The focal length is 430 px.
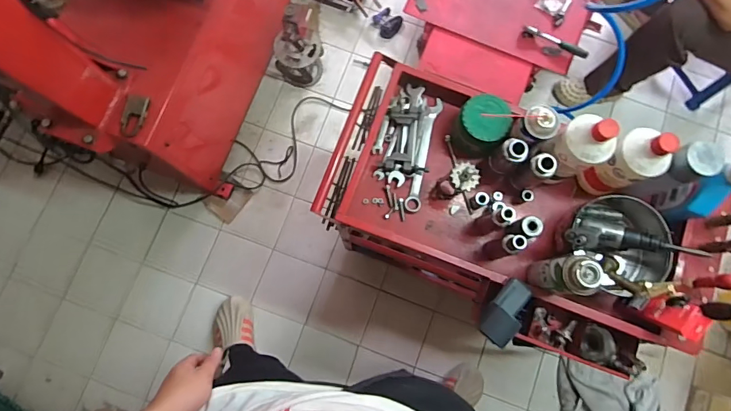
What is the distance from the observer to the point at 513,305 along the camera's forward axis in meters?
0.79

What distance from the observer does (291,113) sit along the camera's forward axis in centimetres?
165.4

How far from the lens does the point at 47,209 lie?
1.58 m

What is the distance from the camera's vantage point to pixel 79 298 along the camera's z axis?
60.20 inches

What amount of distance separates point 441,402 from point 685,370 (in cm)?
161.3

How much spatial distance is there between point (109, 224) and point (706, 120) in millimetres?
2328

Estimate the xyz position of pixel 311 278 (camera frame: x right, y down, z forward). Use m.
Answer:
(-0.191, 0.258, 1.545)

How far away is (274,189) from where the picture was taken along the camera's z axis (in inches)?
63.31

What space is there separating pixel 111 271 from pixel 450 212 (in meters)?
1.27

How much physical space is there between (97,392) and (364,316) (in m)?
0.94

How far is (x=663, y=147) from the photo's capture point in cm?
72.3

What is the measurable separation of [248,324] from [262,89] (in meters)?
0.87

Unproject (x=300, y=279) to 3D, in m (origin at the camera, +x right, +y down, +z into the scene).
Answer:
(-0.232, 0.263, 1.547)

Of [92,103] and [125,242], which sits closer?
[92,103]

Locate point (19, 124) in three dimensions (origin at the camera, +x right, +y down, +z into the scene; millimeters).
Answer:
(-1249, -293, 1569)

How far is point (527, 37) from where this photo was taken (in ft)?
5.03

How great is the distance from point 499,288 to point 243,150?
1.13 metres

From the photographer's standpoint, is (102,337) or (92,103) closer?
(92,103)

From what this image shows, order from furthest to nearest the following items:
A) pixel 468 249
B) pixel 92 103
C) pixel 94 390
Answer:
1. pixel 94 390
2. pixel 92 103
3. pixel 468 249

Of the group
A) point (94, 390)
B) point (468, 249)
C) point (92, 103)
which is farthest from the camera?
point (94, 390)

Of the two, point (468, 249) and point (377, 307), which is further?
point (377, 307)

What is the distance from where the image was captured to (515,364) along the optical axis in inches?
59.63

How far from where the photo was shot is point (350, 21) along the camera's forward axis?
174.4 centimetres
